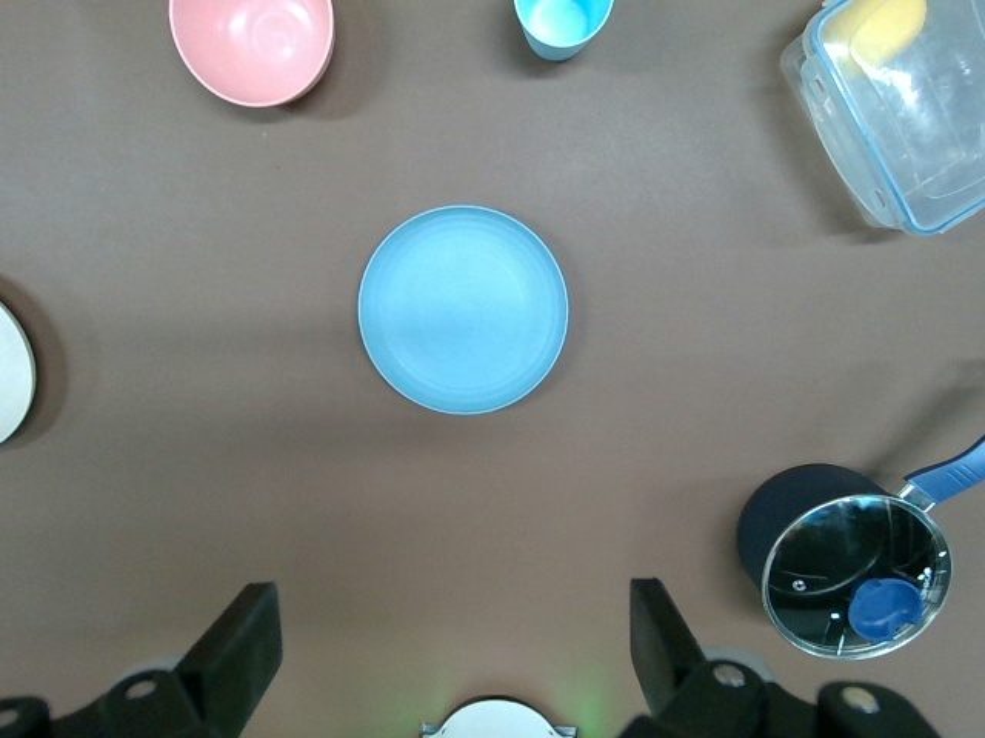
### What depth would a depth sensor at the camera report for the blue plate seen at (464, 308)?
About 58.5 cm

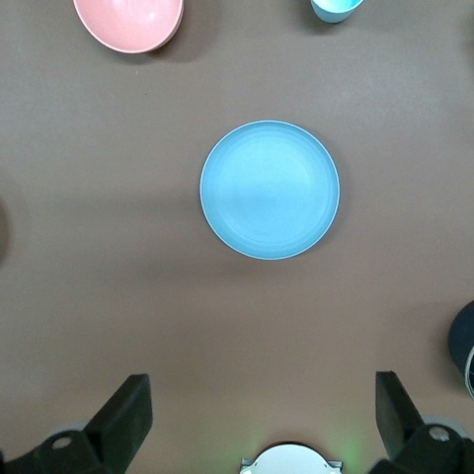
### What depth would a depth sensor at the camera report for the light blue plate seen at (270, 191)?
About 56.7 cm

